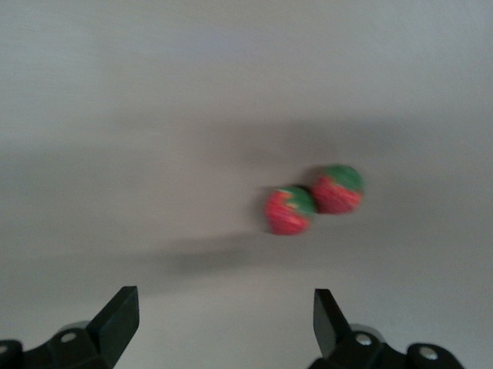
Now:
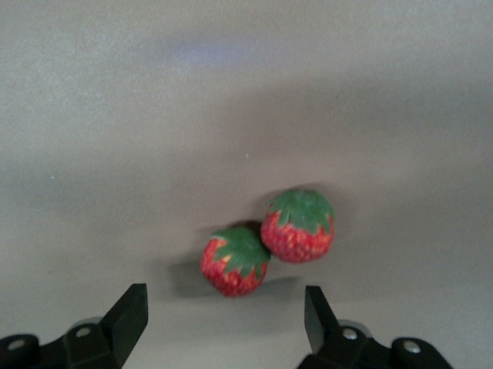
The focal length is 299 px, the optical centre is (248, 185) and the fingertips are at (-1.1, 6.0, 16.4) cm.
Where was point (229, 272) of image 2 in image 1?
[295, 215]
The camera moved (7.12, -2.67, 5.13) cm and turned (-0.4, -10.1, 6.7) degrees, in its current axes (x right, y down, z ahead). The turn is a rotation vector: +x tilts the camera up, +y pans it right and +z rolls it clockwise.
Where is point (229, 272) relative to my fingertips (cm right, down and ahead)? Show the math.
Same point in image 1: (295, 215)
Lens distortion: small
Corrected for the turn = (295, 215) rotated by (0.4, 10.1, -6.7) degrees = (354, 205)
Disparity in x = 354 - 229 = 125 px
Pixels from centre = 354 - 248 = 106 px
Depth = (focal length · move right - pixels from centre · move ahead) / disparity = (299 · 7.12 - 106 · 5.13) / 125 = (2128.88 - 543.78) / 125 = 1585.1 / 125 = 12.7 cm
Right of the camera = (x - centre x) · depth / focal length = (229 - 248) · 12.7 / 299 = -0.8 cm
Down from the camera = (y - centre y) · depth / focal length = (272 - 185) · 12.7 / 299 = 3.7 cm
From the fingertips = (right, down, depth) - fingertips = (-0.8, 3.7, 12.7) - (-1.1, 6.0, 16.4) = (0.3, -2.3, -3.7) cm
Would the fingertips close on that exact spot? no
